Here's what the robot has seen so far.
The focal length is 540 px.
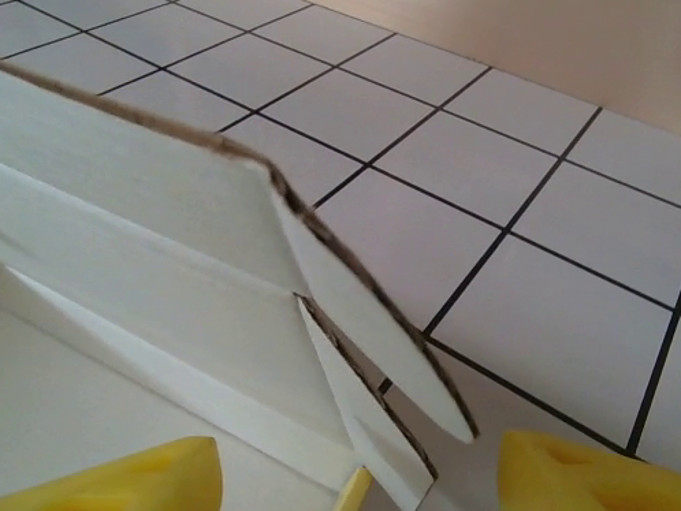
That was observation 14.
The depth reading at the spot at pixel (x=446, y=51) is 49.7cm.
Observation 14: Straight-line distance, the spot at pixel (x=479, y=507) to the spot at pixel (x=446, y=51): 41.1cm.
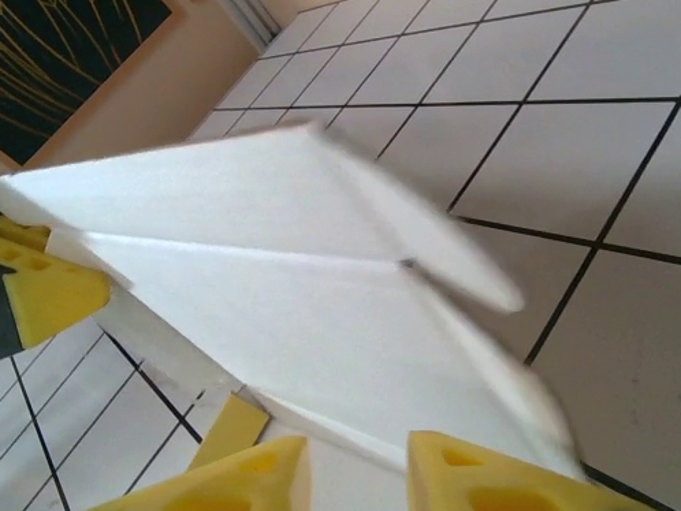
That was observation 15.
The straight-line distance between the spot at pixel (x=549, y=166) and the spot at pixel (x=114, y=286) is 24.5cm.
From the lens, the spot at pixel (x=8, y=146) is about 70.5cm away.
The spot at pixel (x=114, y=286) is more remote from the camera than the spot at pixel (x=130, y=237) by 6.5cm.
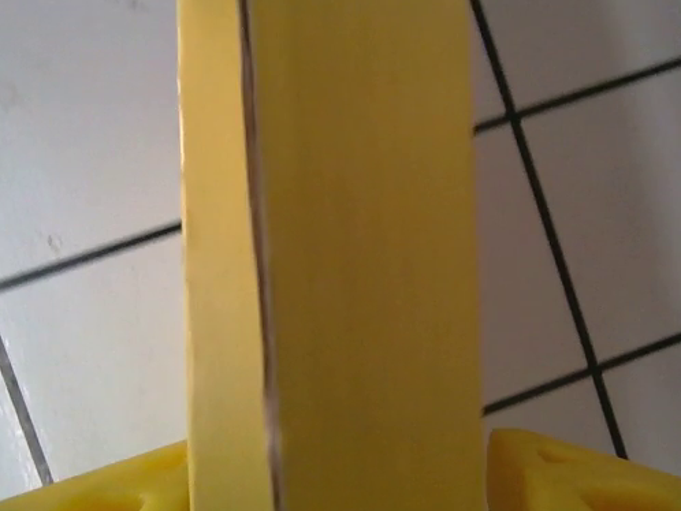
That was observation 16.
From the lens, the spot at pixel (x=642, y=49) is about 20.3cm away.
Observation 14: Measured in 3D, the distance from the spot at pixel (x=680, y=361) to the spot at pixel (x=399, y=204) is 17.0cm.
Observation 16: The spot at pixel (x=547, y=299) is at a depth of 20.1cm.
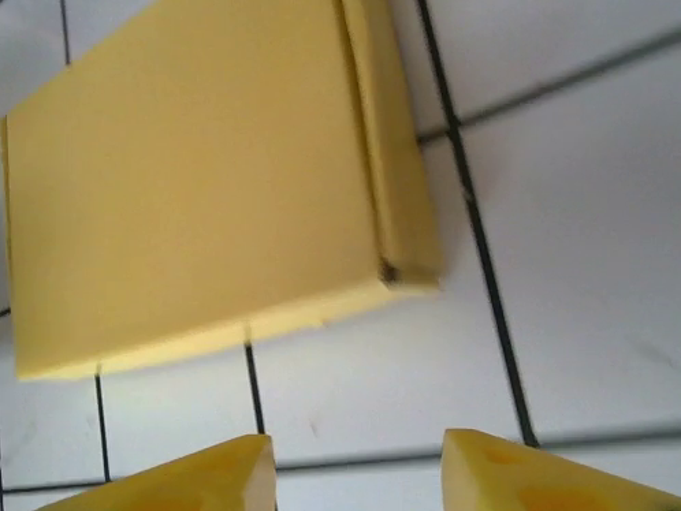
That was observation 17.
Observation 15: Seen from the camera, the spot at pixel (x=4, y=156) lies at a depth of 70.4cm.
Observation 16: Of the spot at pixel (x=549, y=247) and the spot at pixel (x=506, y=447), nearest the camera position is the spot at pixel (x=506, y=447).
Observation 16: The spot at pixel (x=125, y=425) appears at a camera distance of 19.0cm.
